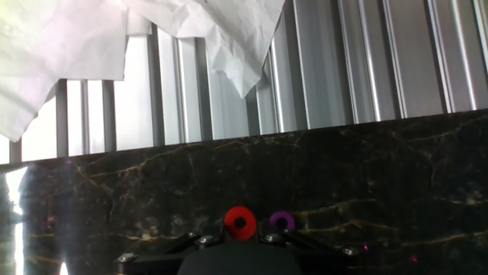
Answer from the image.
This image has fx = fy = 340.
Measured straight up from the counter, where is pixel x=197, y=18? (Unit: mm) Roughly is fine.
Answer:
Roughly 22 mm.
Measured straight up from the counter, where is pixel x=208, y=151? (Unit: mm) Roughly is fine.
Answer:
Roughly 0 mm.
